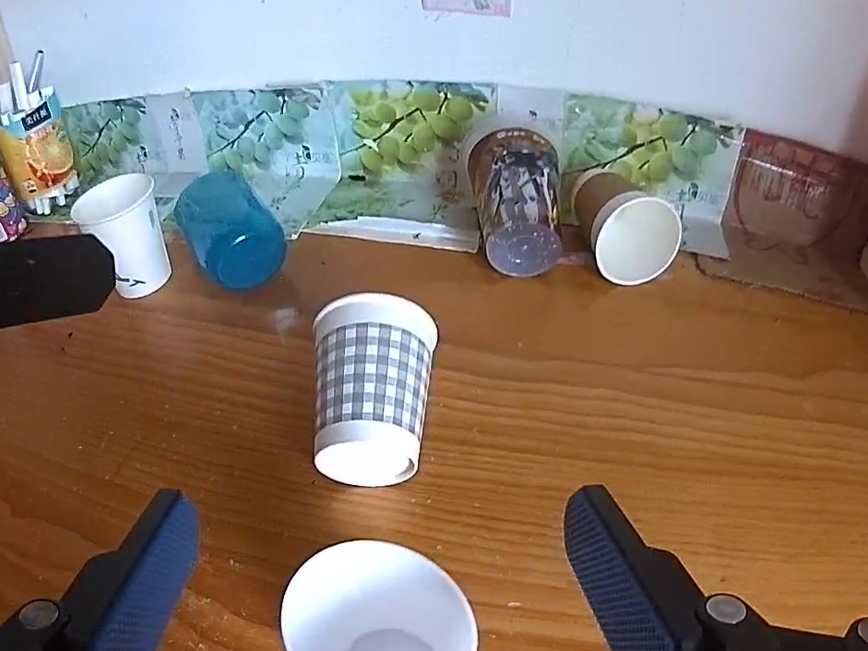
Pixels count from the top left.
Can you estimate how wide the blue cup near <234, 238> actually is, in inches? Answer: 2.6 inches
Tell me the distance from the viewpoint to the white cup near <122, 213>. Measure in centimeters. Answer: 38.9 centimeters
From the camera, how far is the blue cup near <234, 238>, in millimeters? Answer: 406 millimeters
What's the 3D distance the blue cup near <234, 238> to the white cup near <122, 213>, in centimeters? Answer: 9.1 centimeters
